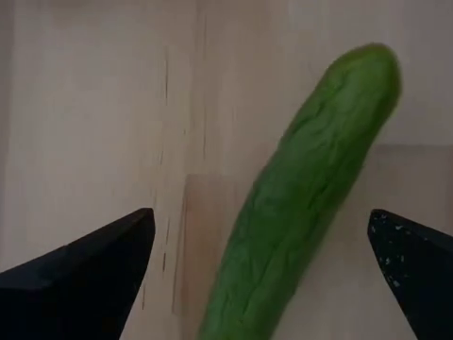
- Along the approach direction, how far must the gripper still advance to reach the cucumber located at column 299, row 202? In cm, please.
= 1.1
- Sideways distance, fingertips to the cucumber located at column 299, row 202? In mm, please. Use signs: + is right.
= 13
